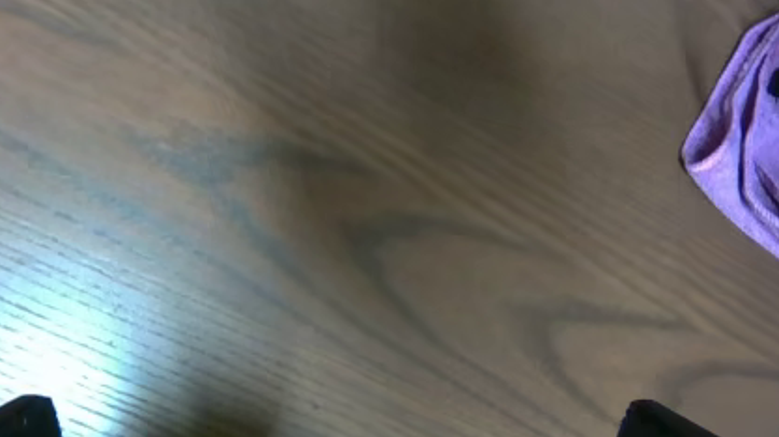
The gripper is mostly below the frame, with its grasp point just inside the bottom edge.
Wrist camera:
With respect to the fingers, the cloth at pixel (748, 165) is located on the right.
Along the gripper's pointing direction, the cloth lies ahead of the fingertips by 268 mm.
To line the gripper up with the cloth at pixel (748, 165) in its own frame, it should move 251 mm to the right and 61 mm down.
